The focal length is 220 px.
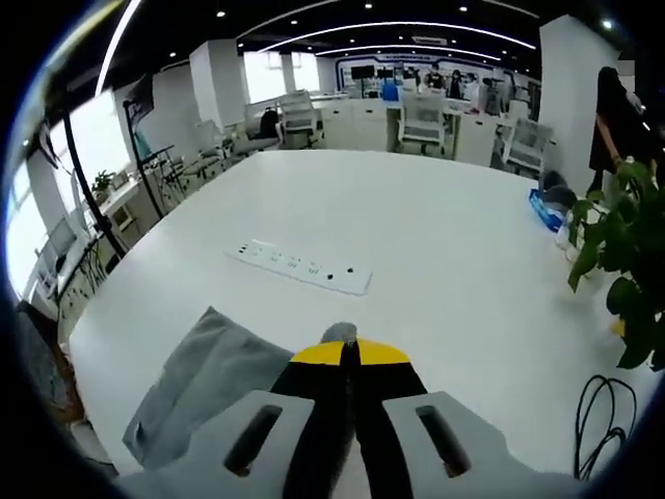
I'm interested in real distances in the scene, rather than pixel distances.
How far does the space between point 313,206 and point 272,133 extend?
7.340ft

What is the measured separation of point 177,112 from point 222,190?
4.398 m

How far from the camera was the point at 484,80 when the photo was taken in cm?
339.2

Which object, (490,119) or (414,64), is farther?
(414,64)

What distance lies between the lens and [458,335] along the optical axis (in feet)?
0.810

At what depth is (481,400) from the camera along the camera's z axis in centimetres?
17.2

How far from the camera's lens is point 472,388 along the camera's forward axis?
0.618ft

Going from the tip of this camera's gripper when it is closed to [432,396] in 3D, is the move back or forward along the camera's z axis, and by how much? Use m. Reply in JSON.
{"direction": "back", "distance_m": 0.070}

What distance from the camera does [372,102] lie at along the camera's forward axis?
2.416m

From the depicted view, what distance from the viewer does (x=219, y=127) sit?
3075 millimetres

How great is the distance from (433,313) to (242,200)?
571 mm

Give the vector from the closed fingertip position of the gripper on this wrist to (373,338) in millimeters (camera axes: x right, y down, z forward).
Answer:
(27, 66, 135)

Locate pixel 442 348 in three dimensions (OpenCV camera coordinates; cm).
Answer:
(12.5, 13.4, 23.8)

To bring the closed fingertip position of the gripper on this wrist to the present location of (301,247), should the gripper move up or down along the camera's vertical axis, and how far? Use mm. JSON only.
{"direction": "up", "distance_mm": 47}

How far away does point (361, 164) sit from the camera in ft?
2.261

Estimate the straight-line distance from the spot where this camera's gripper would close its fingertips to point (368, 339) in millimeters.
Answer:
152

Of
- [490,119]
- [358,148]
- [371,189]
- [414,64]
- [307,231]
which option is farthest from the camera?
[414,64]

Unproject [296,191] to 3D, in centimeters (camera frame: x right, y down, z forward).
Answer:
(-13.1, -14.3, 58.7)

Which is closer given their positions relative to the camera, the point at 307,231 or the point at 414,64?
the point at 307,231

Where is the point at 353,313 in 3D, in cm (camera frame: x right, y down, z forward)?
(1.3, 9.7, 29.5)

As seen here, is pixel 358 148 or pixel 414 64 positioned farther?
pixel 414 64

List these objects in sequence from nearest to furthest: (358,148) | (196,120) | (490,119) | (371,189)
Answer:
(371,189) < (490,119) < (358,148) < (196,120)

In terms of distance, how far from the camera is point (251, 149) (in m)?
2.145

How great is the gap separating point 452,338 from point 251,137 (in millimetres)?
2937

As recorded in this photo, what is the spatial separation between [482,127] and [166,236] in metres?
2.561

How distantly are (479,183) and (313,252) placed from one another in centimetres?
52.5

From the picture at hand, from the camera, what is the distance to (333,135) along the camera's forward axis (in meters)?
2.442
